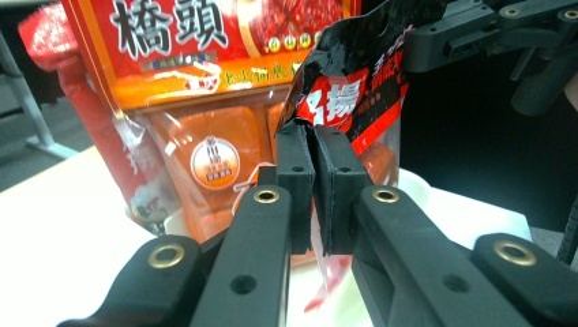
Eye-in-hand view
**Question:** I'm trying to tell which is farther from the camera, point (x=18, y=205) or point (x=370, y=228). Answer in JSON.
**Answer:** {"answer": "point (x=18, y=205)"}

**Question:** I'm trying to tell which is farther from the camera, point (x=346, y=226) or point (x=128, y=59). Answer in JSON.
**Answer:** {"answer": "point (x=128, y=59)"}

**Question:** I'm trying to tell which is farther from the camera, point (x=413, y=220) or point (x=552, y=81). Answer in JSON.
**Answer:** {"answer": "point (x=552, y=81)"}

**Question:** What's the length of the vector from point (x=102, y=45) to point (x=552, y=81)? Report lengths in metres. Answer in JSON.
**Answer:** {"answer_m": 0.282}

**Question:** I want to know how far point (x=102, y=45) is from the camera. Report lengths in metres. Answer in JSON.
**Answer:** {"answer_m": 0.172}

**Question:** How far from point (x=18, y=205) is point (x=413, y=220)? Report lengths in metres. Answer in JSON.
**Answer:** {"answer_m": 0.411}

